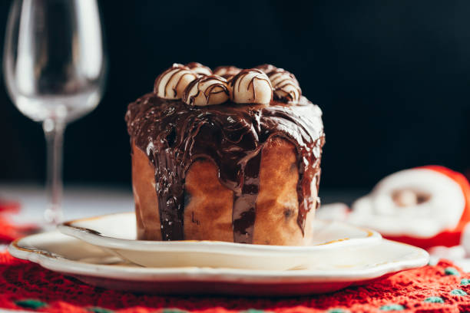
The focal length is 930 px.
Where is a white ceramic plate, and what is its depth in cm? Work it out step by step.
Pixel: (217, 280)
Edge pixels: (8, 249), (423, 265)
Span in pixels = √((423 − 8)² + (265 − 249)²) = 415 px
True span ≈ 23.2 cm
Depth = focal length × true span / span in pixels = 930 × 23.2 / 415 = 52.0 cm
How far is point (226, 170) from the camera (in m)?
0.57
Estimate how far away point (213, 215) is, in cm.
58.4
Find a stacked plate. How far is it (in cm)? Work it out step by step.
Pixel: (215, 258)
Edge pixels: (9, 249), (424, 265)
Span in pixels = √((424 − 9)² + (265 − 249)²) = 415 px
True span ≈ 23.8 cm
Depth = focal length × true span / span in pixels = 930 × 23.8 / 415 = 53.3 cm
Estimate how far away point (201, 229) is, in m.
0.59
